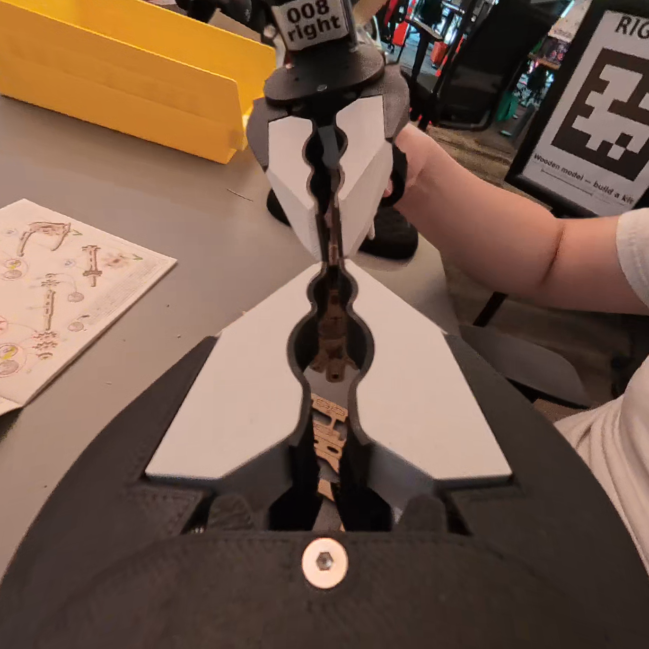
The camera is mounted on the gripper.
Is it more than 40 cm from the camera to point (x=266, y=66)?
yep
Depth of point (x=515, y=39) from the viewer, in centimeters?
The distance from the camera to point (x=515, y=39) is 168.5 cm.
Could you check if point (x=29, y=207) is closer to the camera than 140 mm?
nope
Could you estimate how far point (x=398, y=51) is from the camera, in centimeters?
The estimated depth of point (x=398, y=51) from the camera is 323.9 cm.
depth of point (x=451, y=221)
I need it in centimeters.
The distance from the camera to point (x=451, y=221) is 33.9 cm.
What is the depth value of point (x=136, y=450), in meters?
Looking through the camera, point (x=136, y=450) is about 0.072 m away.
